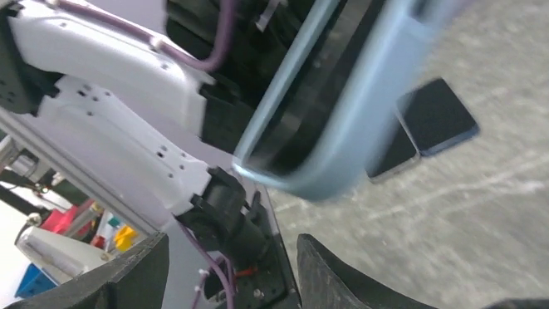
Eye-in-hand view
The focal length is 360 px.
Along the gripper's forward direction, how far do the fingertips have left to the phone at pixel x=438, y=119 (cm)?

About 30.3 cm.

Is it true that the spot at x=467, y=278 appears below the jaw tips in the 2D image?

Yes.

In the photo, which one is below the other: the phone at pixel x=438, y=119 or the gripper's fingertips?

The gripper's fingertips.

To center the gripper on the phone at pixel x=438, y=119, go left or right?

Right.

